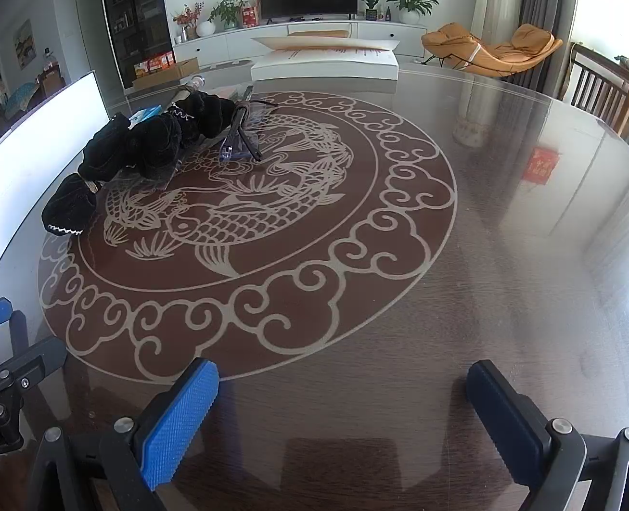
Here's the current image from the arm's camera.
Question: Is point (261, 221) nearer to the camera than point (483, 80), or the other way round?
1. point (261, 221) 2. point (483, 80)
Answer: 1

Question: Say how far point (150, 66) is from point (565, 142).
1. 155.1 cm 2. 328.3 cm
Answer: 2

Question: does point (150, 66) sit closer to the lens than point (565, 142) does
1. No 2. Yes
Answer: 1

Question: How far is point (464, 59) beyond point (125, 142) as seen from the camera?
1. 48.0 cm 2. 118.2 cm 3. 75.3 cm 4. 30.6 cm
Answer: 2

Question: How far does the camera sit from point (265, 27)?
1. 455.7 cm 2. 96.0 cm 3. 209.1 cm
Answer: 3

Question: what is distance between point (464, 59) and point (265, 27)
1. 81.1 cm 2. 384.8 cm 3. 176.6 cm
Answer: 3

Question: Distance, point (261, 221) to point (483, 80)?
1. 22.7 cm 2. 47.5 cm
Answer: 2

